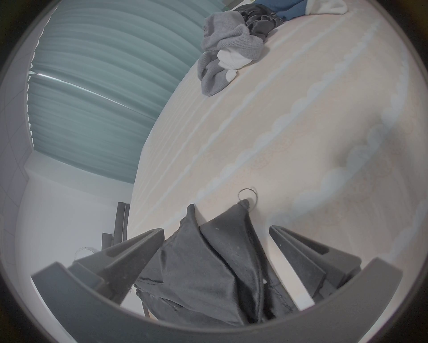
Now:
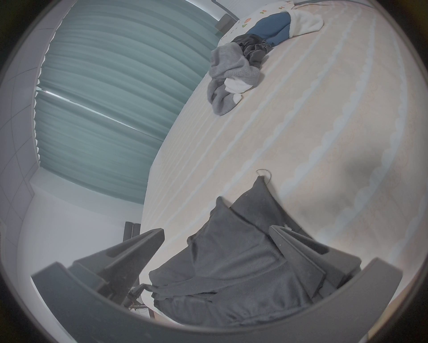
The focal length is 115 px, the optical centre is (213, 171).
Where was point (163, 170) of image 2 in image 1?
[151, 154]
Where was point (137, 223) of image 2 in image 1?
[129, 204]
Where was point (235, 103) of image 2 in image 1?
[228, 81]
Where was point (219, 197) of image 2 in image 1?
[190, 206]
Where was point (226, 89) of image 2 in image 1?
[219, 64]
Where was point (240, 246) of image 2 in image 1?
[205, 273]
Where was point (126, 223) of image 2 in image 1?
[119, 204]
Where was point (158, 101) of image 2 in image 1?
[152, 78]
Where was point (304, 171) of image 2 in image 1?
[308, 205]
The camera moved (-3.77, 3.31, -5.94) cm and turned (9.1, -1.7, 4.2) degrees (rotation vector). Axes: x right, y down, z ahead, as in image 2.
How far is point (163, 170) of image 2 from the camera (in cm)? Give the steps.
Same point in image 1: (151, 154)
Lens distortion: too large to triangulate
Depth by eye ≈ 72.2 cm
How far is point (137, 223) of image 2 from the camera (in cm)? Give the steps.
Same point in image 1: (129, 204)
Lens distortion: too large to triangulate
Depth by eye ≈ 194.5 cm
